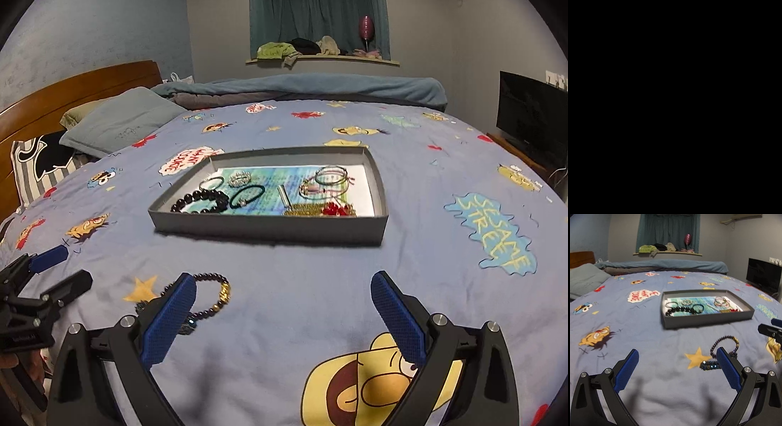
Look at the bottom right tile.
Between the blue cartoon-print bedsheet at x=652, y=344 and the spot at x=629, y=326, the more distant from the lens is the spot at x=629, y=326.
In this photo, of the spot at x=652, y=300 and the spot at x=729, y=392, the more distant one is the spot at x=652, y=300.
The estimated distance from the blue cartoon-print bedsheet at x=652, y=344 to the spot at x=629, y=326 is 3.8 inches.
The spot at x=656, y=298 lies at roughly 16.1 inches from the camera.
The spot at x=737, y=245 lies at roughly 58.7 inches from the camera.
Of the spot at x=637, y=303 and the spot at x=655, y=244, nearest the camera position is the spot at x=637, y=303.
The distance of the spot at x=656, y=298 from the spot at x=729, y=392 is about 15.7 inches.
